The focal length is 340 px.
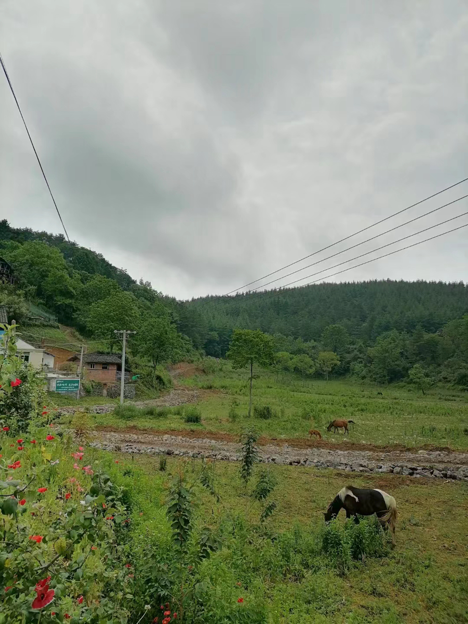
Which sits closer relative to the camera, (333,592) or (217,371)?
(333,592)

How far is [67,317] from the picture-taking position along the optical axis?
57.4m

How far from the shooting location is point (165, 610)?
3.59 m

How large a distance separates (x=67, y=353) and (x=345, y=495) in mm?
36616

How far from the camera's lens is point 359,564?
5.82 m

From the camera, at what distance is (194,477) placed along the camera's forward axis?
9875 mm

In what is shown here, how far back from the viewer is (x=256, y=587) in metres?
4.76

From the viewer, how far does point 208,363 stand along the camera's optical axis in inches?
2506

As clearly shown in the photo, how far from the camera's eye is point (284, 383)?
56.3 m

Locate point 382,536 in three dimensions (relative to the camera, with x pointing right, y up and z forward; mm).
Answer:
(2931, -4426, 6641)

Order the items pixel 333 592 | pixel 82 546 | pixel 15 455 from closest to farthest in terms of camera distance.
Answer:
1. pixel 15 455
2. pixel 82 546
3. pixel 333 592

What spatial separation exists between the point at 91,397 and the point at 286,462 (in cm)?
2096

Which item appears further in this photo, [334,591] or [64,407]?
[64,407]

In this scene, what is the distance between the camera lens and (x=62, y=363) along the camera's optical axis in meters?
35.0

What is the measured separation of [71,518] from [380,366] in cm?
7734

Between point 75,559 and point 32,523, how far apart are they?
652 mm

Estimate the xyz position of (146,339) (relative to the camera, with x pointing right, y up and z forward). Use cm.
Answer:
(-1043, -334, 4025)

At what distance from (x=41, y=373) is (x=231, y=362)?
5918 cm

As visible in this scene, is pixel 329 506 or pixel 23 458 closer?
pixel 23 458

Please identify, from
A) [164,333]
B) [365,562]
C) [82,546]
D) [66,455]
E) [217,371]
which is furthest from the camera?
[217,371]

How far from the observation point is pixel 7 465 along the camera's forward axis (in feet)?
6.76

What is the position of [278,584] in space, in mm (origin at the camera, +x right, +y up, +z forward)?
(669, -4085, 5047)

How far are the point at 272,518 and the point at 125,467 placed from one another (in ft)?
12.1
